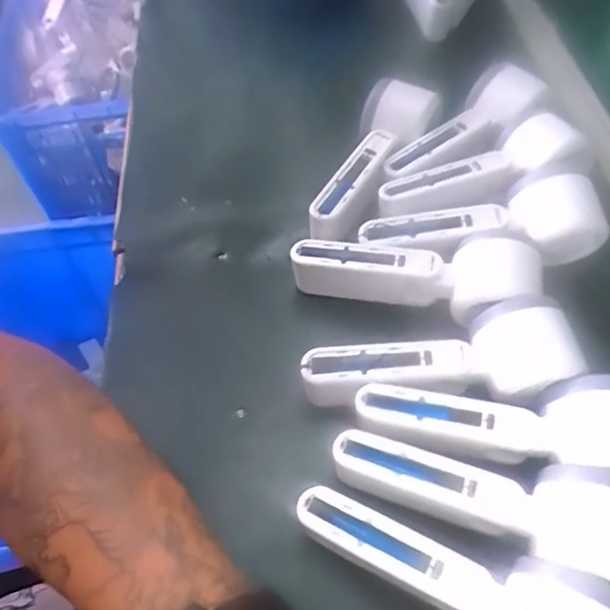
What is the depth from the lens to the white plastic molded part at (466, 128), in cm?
41.5
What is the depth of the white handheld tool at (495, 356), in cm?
33.0
